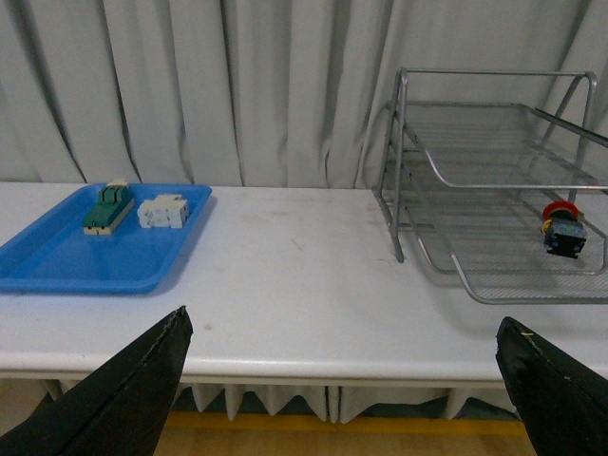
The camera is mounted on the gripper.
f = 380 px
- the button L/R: right
